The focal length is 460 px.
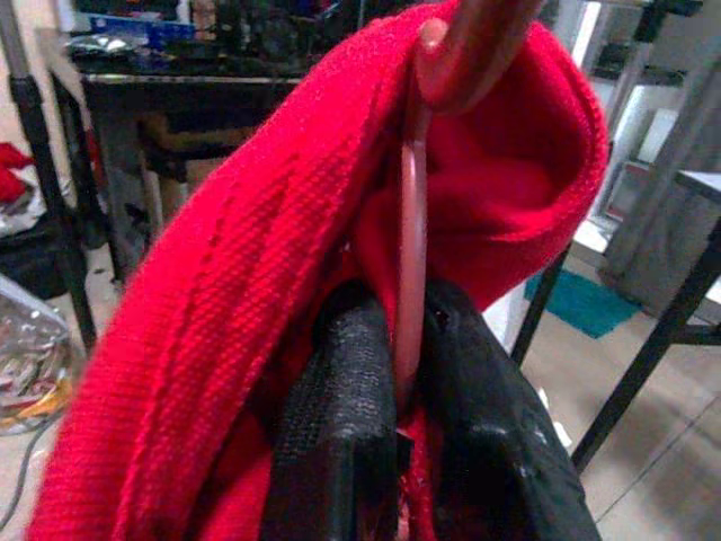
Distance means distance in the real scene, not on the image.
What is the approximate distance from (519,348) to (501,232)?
2.374 ft

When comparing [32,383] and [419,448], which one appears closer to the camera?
[419,448]

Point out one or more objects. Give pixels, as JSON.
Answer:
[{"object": "red hanger", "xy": [408, 259]}]

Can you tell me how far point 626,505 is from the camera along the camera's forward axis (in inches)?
39.46

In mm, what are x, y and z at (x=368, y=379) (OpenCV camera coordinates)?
(0, 15, 63)

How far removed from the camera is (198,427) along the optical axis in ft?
0.223

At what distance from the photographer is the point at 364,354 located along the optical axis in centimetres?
6.7

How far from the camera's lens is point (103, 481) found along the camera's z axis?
6.5 cm

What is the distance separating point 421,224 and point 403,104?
0.021 metres

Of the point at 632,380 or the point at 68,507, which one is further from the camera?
the point at 632,380

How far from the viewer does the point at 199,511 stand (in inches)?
2.88

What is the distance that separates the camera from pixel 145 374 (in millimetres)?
66

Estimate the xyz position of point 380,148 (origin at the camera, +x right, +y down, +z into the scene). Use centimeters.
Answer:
(0.2, -2.1, 7.8)

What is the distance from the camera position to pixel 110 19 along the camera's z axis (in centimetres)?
113.9

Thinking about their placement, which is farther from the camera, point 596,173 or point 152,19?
point 152,19

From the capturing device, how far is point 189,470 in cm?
6.9

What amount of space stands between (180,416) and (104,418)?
0.036 feet

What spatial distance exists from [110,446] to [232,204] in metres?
0.039
